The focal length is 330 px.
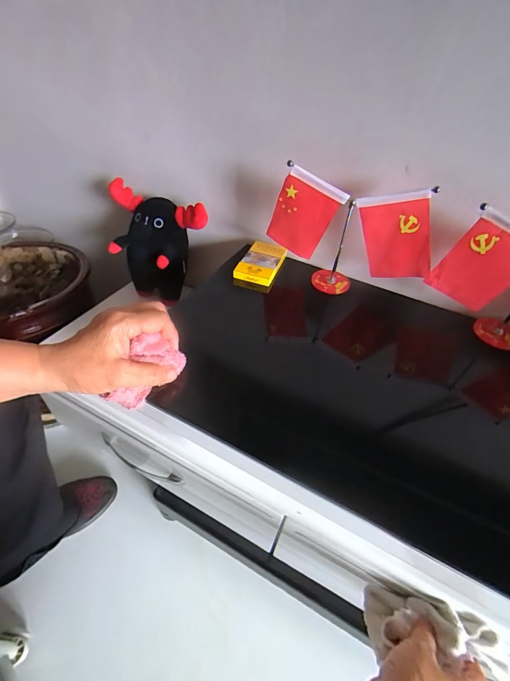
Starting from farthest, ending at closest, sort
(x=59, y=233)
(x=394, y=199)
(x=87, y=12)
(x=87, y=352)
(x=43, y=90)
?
(x=59, y=233) > (x=43, y=90) > (x=87, y=12) > (x=394, y=199) > (x=87, y=352)

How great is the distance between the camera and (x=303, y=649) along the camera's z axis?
19.61 inches

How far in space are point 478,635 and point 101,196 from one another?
87.1 cm

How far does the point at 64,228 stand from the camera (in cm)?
79.4

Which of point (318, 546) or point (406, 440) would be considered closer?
point (318, 546)

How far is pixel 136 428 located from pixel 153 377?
0.659 ft

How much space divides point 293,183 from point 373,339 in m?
0.275

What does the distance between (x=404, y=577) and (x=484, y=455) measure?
409 mm

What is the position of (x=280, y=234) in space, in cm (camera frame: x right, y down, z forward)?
(3.7, -15.5, 47.9)

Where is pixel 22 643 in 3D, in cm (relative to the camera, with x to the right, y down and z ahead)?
(-33.1, 43.0, 46.7)

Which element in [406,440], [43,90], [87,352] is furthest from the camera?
[406,440]

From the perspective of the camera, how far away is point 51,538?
21.43 inches

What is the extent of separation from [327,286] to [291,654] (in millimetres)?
557

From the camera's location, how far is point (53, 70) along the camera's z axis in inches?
20.75

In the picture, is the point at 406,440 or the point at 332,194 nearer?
the point at 332,194

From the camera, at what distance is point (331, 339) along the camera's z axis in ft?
1.892

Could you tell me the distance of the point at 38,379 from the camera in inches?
11.14

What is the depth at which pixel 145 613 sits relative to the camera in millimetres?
553

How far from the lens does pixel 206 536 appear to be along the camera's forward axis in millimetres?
555

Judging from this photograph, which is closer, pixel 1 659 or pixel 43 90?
pixel 1 659

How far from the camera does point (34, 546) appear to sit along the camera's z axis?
0.522m

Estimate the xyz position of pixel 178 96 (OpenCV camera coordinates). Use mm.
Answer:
(-115, -369, 497)

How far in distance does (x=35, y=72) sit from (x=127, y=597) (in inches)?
35.26
